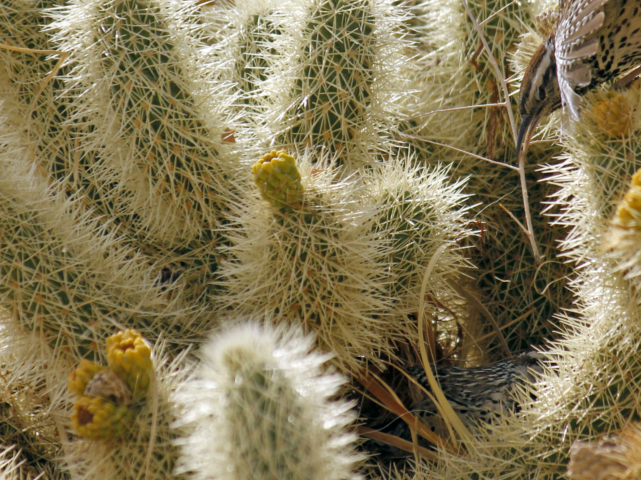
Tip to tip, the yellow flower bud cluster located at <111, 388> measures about 1.8 in.
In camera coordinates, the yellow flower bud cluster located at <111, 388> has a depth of 21.1 in.
